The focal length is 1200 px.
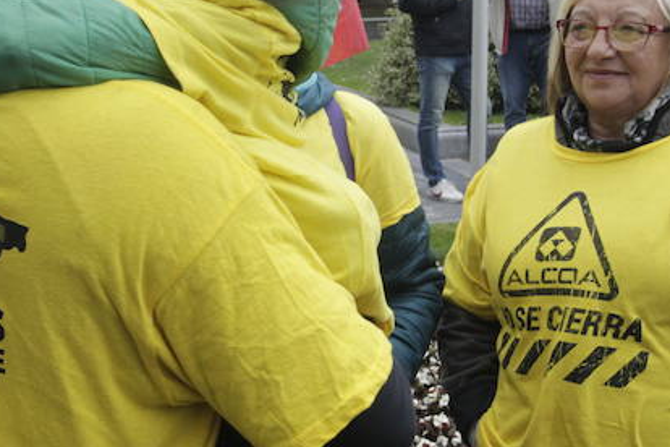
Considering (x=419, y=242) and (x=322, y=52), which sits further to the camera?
(x=419, y=242)

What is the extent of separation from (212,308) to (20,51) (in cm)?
32

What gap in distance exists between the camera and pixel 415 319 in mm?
2082

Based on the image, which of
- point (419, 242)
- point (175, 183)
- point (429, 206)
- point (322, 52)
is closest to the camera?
point (175, 183)

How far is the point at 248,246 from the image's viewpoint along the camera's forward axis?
1.21m

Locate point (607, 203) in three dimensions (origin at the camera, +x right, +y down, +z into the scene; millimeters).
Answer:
(529, -40, 2342)

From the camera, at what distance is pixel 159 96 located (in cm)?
122

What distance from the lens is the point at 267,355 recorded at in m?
1.23

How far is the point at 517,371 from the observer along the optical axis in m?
2.44

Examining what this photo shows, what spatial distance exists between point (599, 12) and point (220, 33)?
52.0 inches

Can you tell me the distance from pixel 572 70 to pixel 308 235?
1.31m

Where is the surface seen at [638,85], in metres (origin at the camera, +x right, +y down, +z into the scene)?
(0.61, -0.28, 2.41)

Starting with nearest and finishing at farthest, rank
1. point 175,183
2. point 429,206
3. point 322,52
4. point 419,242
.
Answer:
point 175,183 → point 322,52 → point 419,242 → point 429,206

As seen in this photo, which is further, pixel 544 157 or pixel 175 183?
pixel 544 157

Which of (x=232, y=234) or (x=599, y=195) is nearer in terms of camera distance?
(x=232, y=234)

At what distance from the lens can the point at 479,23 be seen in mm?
5997

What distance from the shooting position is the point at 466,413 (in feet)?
8.60

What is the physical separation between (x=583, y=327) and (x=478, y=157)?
366cm

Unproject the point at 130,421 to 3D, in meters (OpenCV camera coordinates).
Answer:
(-0.22, 0.21, 1.28)

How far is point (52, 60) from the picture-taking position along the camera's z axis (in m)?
1.19

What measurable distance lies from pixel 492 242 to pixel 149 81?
1368mm

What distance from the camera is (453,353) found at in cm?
265

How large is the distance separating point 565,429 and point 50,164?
56.3 inches
